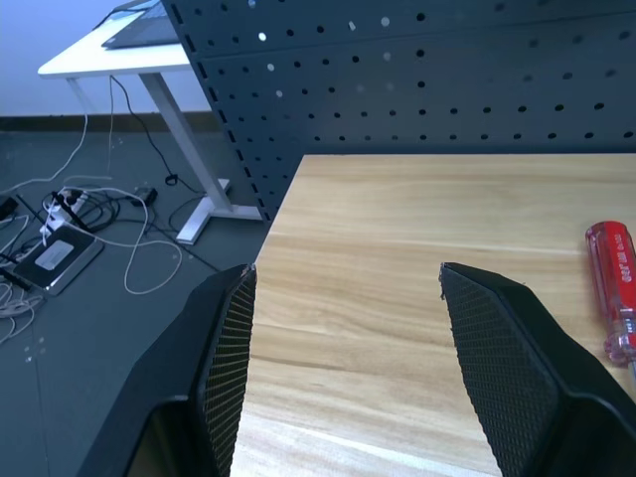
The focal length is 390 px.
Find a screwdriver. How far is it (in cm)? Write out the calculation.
Location: (616, 279)
Opposite edges: (606, 220), (628, 364)
Apparent span = √((628 - 606)² + (364 - 220)²) = 146 px
True span ≈ 8.6 cm
Distance = focal length × true span / apparent span = 390 × 8.6 / 146 = 23.0 cm
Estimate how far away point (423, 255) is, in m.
0.281
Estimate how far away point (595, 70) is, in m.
0.257
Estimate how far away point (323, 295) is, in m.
0.279
